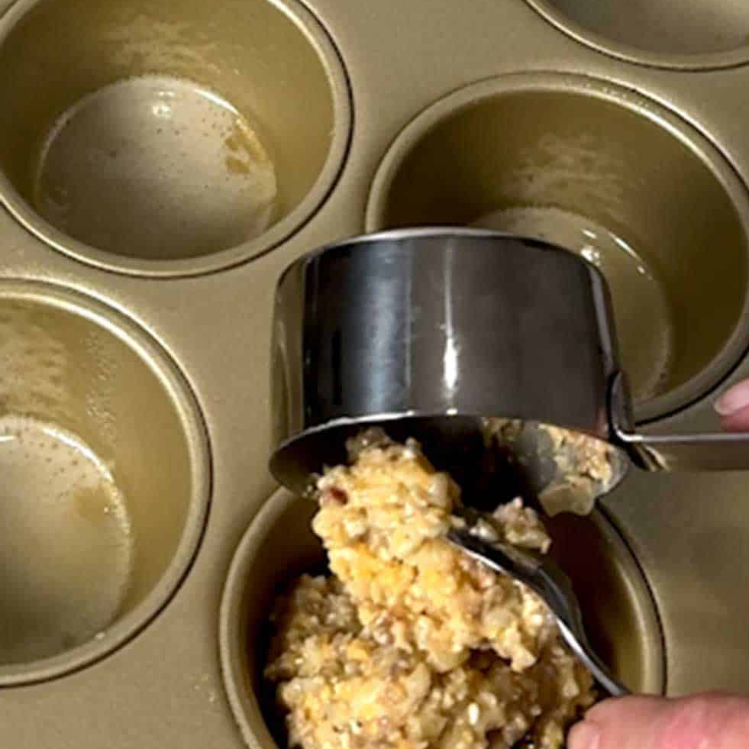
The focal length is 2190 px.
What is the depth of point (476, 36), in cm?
42.7
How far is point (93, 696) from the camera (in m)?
0.361
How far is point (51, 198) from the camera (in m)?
0.455
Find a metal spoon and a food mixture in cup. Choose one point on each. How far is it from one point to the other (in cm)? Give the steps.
Metal spoon: pixel (547, 592), depth: about 34.8 cm
Food mixture in cup: pixel (417, 650), depth: about 35.3 cm
Offset in the image plane: about 2.3 cm
Depth offset = 35.3 - 34.8 = 0.5 cm
Total distance = sqrt(offset in the image plane^2 + depth offset^2) = sqrt(2.3^2 + 0.5^2) = 2.4 cm
